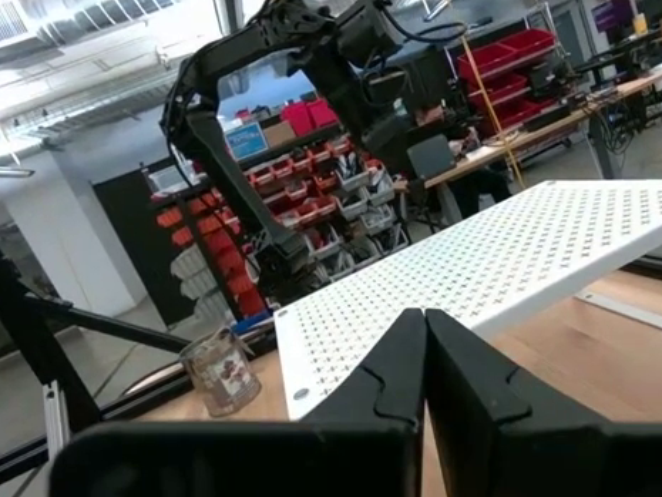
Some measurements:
point (497, 194) camera depth	2.77 m
more remote of point (154, 37) and point (605, 101)	point (154, 37)
additional distance point (17, 204) beyond point (232, 399)	4.09 m
farther from viewpoint point (442, 87) vs point (430, 190)	point (442, 87)
